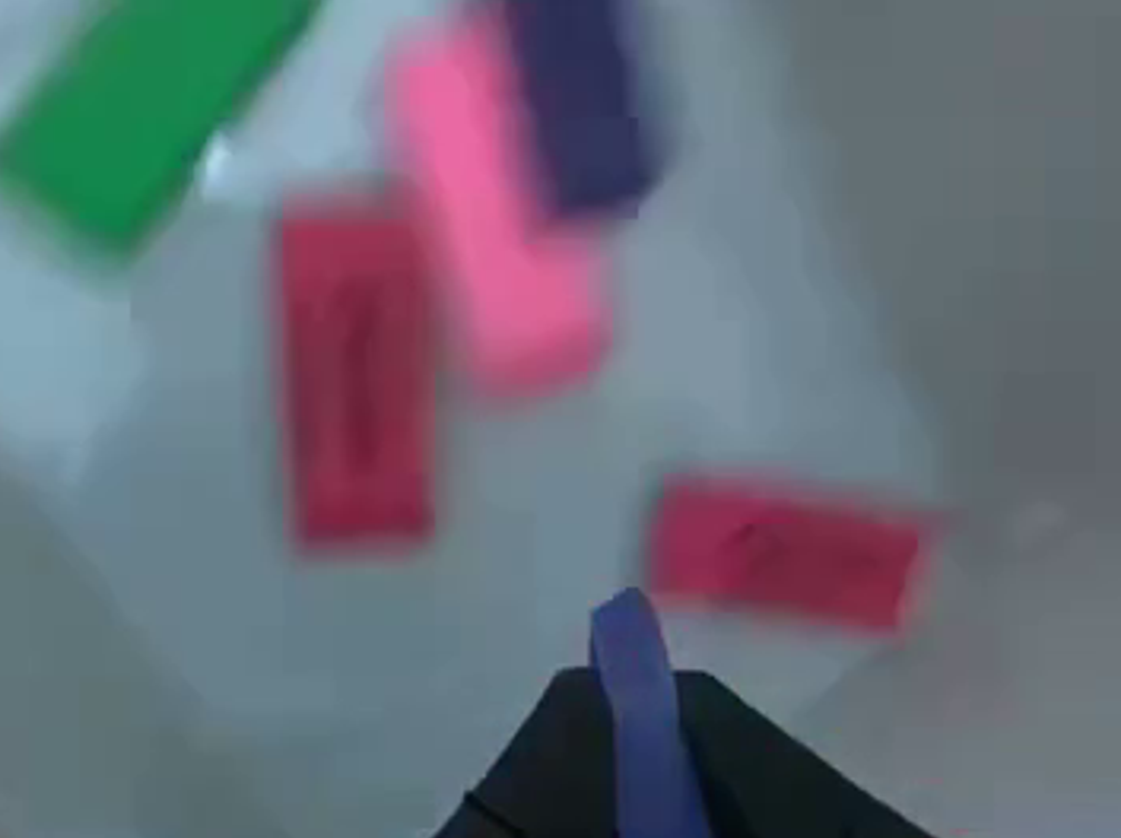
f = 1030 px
Prompt: How far from the camera would you say the green eraser at pixel (x=96, y=153) is?
Response: 13 cm

Prompt: Across, is the red eraser at pixel (x=773, y=550) bigger than 3 cm?
Response: No

Prompt: Give me the direct distance from the green eraser at pixel (x=96, y=153) to the blue eraser at pixel (x=589, y=112).
Response: 7 cm

